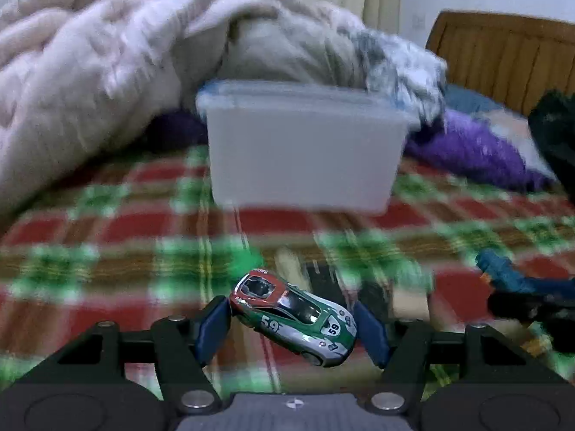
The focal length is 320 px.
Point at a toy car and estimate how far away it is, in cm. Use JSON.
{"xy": [317, 328], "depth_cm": 12.9}
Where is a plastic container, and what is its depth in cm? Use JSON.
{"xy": [288, 145], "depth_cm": 37.1}
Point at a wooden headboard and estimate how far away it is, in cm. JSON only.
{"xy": [510, 58], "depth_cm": 99.8}
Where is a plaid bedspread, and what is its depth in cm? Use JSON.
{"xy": [132, 243], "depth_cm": 32.9}
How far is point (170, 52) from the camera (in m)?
0.516
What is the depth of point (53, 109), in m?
0.358
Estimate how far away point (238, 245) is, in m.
0.338
